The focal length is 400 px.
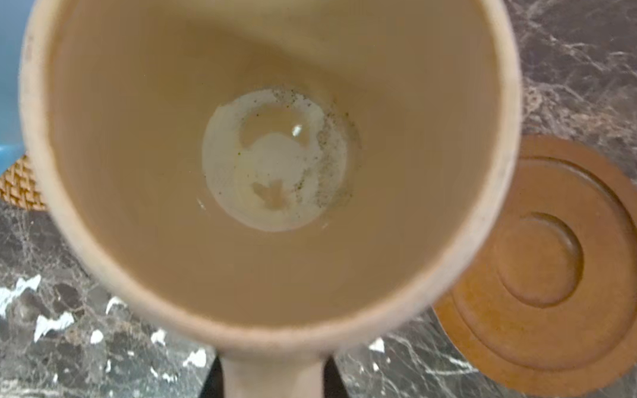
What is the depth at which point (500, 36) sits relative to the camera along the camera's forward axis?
0.072m

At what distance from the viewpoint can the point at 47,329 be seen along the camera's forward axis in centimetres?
19.4

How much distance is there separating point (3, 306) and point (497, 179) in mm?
230

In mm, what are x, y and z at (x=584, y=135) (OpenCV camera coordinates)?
(132, -32, 218)

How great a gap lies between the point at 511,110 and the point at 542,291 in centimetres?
16.2

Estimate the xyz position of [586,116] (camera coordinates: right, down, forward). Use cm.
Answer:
(13.3, -4.1, 21.8)

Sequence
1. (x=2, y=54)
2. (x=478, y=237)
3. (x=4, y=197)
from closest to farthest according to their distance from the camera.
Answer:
(x=478, y=237) → (x=2, y=54) → (x=4, y=197)

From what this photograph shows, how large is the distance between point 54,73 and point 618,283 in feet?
0.780

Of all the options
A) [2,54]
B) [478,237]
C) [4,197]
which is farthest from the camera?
[4,197]

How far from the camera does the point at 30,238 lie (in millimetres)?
193

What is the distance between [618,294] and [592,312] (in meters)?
0.014

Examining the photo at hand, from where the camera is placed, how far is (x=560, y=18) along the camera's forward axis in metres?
0.218

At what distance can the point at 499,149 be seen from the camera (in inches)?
2.84

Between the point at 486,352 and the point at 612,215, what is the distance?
85 mm

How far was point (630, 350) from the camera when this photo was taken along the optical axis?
0.206 m

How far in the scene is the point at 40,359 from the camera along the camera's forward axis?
0.634 feet

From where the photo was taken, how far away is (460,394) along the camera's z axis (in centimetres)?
21.1

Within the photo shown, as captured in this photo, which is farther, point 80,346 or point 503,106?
point 80,346

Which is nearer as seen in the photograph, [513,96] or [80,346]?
[513,96]

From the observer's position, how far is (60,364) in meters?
0.194

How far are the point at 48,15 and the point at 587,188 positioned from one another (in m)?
0.226

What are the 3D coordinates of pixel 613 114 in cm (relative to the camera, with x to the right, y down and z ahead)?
(14.7, -4.2, 21.9)

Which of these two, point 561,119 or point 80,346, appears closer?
point 80,346
